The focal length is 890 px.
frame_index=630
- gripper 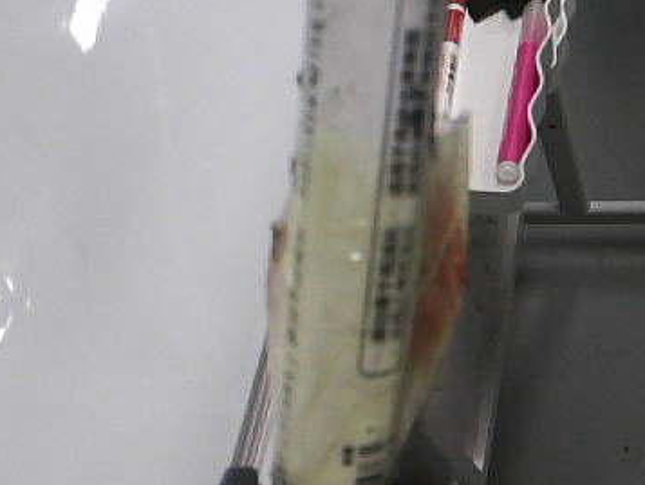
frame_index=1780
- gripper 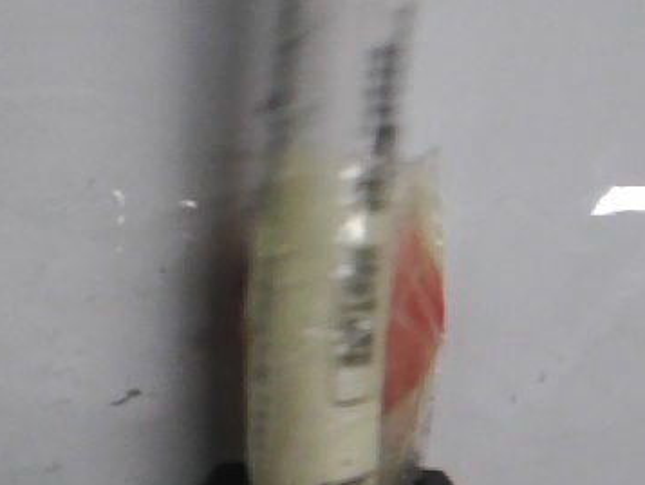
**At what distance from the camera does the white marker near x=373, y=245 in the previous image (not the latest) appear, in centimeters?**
8.1

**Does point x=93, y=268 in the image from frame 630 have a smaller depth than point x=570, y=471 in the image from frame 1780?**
nope

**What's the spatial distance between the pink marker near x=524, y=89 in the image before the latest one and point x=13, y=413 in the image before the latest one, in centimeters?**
37.7

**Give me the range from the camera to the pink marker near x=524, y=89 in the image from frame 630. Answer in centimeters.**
55.0

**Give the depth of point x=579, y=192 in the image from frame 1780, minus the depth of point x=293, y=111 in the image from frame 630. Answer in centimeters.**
-25.0

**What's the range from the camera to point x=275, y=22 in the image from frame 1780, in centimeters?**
10.4

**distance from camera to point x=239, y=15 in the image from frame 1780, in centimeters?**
10.3

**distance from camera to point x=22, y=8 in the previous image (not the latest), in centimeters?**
32.5

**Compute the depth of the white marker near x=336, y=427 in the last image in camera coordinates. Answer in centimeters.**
9.0

